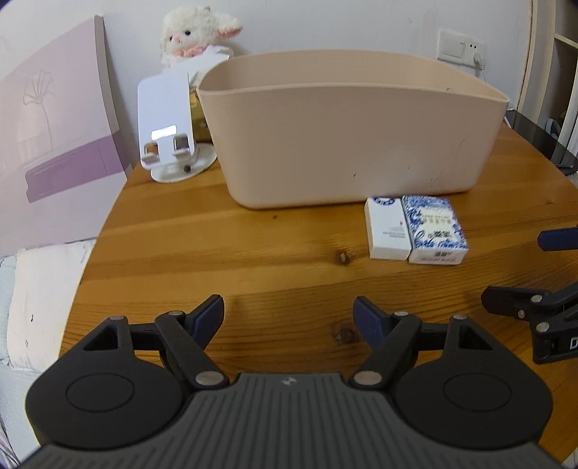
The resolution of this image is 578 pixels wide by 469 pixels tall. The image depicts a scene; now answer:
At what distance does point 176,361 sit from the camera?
67mm

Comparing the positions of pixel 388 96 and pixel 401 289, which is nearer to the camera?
pixel 388 96

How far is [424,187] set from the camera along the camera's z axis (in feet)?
0.76

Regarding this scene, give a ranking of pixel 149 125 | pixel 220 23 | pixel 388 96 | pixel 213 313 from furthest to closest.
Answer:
pixel 220 23 > pixel 149 125 > pixel 388 96 > pixel 213 313

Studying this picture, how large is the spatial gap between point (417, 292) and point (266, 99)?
0.17m

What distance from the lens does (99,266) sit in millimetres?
219

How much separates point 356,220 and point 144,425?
224 mm

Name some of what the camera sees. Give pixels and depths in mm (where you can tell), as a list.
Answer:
- white phone stand (170, 126): 266 mm
- leaning pink board (54, 126)
- beige plastic bin (347, 130): 180 mm
- plush lamb (197, 36): 358 mm
- round wooden table (224, 238): 233 mm

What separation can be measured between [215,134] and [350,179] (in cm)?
11.5

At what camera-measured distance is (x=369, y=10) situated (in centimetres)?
42.4

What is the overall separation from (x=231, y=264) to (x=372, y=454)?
0.615ft

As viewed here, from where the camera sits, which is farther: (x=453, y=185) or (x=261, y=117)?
(x=453, y=185)

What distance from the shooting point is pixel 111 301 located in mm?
190

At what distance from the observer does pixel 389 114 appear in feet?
0.56

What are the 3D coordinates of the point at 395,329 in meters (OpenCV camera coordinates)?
(0.038, 0.034, 0.087)

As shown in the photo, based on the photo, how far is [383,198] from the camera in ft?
0.77

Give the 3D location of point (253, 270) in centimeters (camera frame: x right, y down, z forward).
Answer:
(-2.9, 2.7, 20.6)

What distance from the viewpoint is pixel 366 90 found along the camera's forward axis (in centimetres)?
15.5
